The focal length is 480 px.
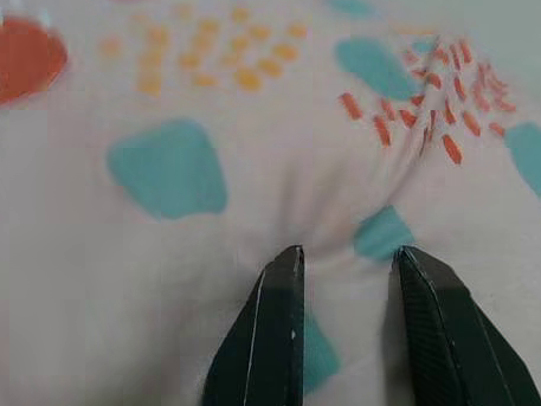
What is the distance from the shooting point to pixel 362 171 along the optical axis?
116mm

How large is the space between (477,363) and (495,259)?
0.045 meters

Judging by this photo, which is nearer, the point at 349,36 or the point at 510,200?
the point at 510,200

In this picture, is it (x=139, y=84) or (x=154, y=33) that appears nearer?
(x=139, y=84)

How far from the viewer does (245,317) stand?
0.082 m

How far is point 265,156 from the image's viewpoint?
11.3 centimetres

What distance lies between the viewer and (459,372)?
0.071 metres

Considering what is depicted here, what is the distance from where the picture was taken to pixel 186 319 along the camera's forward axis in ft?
0.306

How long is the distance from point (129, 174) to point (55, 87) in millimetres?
35

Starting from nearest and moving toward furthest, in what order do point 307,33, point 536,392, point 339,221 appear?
point 536,392 → point 339,221 → point 307,33

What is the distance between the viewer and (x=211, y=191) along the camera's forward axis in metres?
0.106

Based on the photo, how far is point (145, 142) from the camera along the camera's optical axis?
0.109 m

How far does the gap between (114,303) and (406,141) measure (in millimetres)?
79

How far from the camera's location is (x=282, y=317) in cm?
8.1

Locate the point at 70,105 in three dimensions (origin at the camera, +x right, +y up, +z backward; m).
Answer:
(-0.047, 0.023, -0.116)

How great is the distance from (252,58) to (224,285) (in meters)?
0.063

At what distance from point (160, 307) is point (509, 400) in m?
0.062

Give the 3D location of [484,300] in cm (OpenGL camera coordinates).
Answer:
(4.9, -2.2, -10.7)

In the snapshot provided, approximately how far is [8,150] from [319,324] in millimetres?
76

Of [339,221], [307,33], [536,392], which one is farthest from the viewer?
[307,33]

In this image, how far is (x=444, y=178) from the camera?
0.386 ft

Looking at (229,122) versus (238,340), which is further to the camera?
(229,122)

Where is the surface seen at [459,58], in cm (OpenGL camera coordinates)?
(5.9, 4.5, -14.3)
